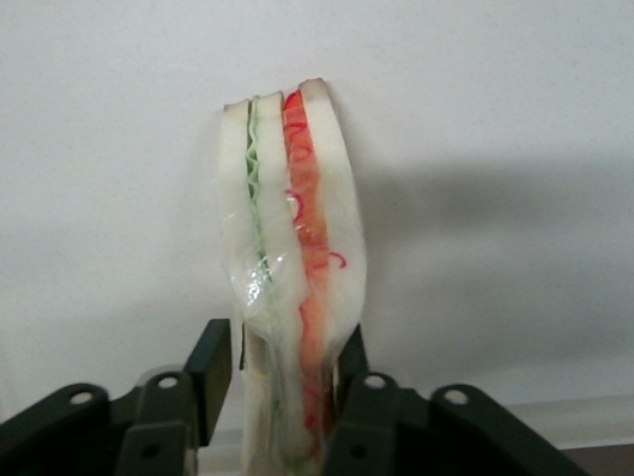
What distance along the pointing axis separates the jaws from the tray near (532, 80)? Measure in inches.
approximately 2.1 in
If the gripper were to line up with the tray near (532, 80), would it shift left or right?
right
How would the gripper need to translate, in its own coordinates, for its tips to touch the sandwich near (294, 226)? Measure in inches.
right by 0.1 in / up by 1.7 in / back by 0.0 in
Is it an upward or downward move in the gripper's image to point at the tray near (532, 80)?
up
